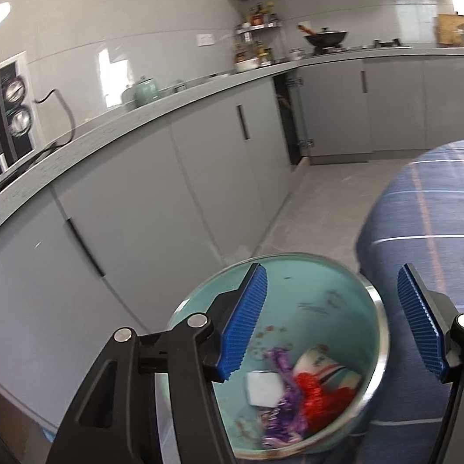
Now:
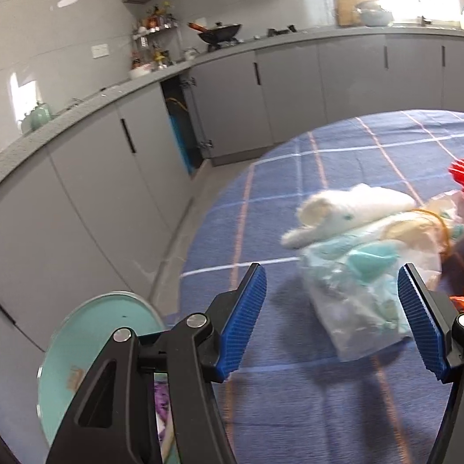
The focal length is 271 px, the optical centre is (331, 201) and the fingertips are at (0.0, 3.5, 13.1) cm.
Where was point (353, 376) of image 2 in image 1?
out of view
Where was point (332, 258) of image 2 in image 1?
out of view
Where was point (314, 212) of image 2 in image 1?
out of view
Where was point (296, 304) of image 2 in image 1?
out of view
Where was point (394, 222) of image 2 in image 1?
out of view
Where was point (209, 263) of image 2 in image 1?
[404, 233]
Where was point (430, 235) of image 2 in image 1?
out of view
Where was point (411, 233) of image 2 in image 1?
out of view
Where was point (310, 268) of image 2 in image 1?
out of view
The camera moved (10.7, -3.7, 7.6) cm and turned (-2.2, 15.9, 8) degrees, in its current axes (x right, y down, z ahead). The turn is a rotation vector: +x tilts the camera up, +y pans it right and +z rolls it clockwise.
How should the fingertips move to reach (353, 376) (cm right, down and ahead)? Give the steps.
Same point in image 1: out of view, so can't triangulate
Estimated depth ≈ 13.0 cm
Right of the camera ≈ 1.2 cm
Down from the camera ≈ 9.9 cm
From the fingertips = (right, down, depth) − fingertips = (1.2, 9.9, 13.0) − (0.0, 3.5, 13.1) = (1.2, 6.4, -0.1) cm
Between the fingers? no
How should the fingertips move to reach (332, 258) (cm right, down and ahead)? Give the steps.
Same point in image 1: out of view, so can't triangulate
Estimated depth ≈ 13.3 cm
Right of the camera = (x − centre x) × depth / focal length = (332 − 331) × 13.3 / 271 = 0.0 cm
Down from the camera = (y − centre y) × depth / focal length = (258 − 201) × 13.3 / 271 = 2.8 cm
From the fingertips = (right, down, depth) − fingertips = (0.0, 2.8, 13.3) − (0.0, 3.5, 13.1) = (0.0, -0.7, 0.2) cm
Between the fingers? yes
